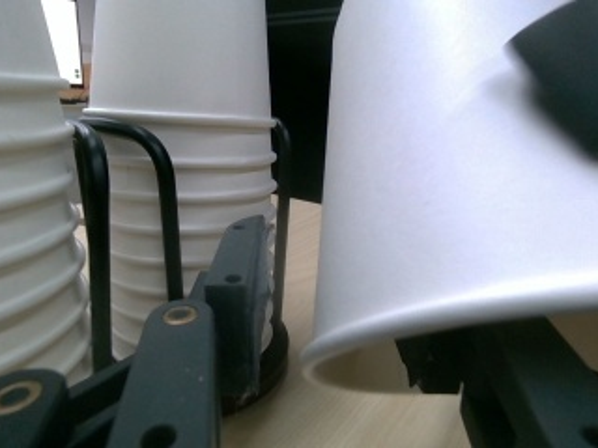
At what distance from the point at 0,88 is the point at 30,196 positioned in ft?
0.091

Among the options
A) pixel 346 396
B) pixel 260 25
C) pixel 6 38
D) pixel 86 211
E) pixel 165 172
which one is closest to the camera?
pixel 6 38

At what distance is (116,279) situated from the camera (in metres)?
0.175

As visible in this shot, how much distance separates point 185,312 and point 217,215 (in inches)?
3.76

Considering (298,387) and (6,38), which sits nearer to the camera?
(6,38)

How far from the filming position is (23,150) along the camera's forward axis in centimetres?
10.4

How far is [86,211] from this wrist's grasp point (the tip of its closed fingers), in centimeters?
7.5

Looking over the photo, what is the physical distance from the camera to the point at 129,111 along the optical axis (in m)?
0.152

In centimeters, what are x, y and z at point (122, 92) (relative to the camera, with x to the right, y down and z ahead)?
(-6.8, -5.1, 15.3)

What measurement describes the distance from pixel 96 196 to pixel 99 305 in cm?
3.8

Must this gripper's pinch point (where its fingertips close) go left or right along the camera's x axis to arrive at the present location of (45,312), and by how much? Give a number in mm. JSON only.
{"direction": "left", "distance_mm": 81}

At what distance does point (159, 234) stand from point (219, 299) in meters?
0.089

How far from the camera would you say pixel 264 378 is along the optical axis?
19.7cm

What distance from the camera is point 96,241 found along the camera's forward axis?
12.9 cm

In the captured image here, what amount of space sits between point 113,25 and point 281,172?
100 mm

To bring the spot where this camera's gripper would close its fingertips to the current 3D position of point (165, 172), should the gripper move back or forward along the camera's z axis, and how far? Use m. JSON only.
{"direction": "forward", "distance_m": 0.034}

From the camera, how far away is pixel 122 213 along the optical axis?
0.542 ft

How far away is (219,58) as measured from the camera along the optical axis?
0.158 meters

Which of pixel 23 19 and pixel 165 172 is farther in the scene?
pixel 165 172

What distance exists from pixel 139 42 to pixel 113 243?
82 millimetres

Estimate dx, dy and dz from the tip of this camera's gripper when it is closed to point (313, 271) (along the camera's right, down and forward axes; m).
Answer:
(0.006, 0.033, 0.232)

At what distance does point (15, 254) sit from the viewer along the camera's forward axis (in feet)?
0.338

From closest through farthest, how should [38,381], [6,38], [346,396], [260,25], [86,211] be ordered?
[38,381]
[6,38]
[86,211]
[260,25]
[346,396]

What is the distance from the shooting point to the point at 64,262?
0.124 m

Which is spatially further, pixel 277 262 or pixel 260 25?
pixel 277 262

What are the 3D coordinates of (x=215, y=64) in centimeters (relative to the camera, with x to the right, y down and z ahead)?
(-3.3, -6.3, 15.8)

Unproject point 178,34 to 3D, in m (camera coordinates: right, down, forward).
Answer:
(-0.046, -0.072, 0.151)
